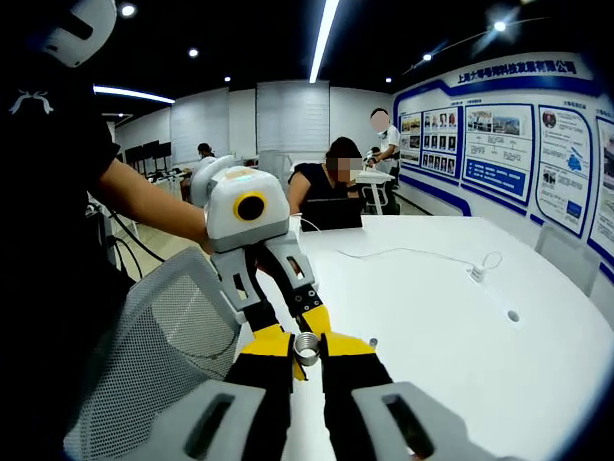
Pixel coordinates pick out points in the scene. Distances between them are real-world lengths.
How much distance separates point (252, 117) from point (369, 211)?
346.0 cm

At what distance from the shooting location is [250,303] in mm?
156

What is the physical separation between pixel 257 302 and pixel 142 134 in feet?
21.236

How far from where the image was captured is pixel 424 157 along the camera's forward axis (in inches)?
124.65

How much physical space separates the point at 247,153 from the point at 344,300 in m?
4.666

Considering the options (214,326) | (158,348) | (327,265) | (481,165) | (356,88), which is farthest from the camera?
(356,88)

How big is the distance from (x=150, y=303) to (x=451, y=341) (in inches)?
19.44

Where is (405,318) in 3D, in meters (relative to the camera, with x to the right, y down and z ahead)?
(0.190, 0.170, 0.350)

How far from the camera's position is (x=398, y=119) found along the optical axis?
3.901m

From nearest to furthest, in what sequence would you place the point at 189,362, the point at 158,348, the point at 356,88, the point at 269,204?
the point at 269,204, the point at 158,348, the point at 189,362, the point at 356,88

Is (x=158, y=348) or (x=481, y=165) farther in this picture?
(x=481, y=165)

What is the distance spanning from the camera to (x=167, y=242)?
244.2 centimetres

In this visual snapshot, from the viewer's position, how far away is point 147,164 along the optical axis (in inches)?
163.29

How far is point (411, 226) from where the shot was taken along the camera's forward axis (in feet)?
2.591

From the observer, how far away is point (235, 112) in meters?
4.077

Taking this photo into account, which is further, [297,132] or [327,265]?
[297,132]

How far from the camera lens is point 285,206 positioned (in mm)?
186

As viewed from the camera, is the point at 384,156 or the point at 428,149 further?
the point at 428,149

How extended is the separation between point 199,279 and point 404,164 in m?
4.518

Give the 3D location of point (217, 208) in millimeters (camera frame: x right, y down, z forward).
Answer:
(-71, -18, 157)

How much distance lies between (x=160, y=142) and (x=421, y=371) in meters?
6.125

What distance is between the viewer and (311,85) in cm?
393.6

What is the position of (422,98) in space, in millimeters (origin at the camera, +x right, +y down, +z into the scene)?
(2057, -2388, 2815)
